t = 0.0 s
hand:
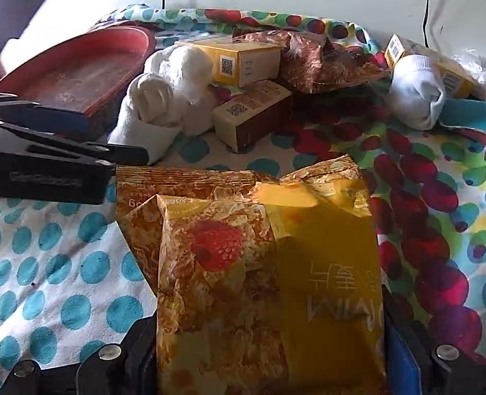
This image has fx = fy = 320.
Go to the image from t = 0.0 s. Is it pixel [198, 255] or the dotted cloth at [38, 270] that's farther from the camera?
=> dotted cloth at [38, 270]
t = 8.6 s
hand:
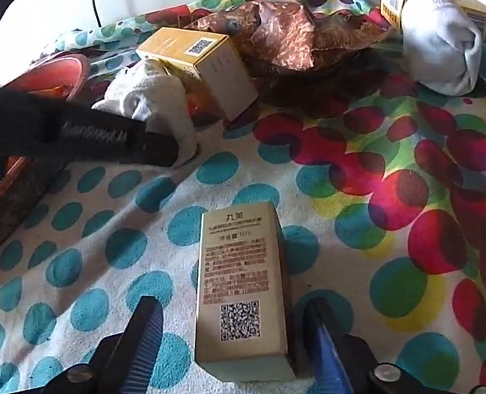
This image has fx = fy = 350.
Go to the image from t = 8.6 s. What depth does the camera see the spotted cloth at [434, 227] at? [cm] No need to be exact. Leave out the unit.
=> 13
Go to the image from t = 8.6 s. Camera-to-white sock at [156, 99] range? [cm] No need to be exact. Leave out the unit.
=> 17
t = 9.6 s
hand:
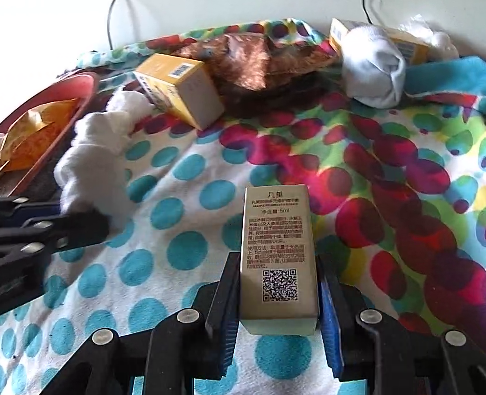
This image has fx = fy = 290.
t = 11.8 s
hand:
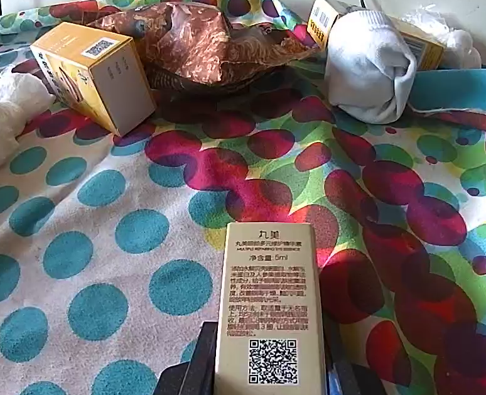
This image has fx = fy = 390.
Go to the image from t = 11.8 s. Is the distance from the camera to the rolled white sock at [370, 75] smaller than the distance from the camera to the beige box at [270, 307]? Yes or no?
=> no
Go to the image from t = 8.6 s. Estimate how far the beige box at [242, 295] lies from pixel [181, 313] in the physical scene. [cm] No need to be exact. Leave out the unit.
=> 5
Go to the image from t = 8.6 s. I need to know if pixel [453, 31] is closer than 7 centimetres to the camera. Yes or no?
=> no
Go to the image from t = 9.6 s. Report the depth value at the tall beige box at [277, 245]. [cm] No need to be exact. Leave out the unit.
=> 11
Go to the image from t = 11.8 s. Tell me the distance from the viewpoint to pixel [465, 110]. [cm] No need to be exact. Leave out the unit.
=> 20
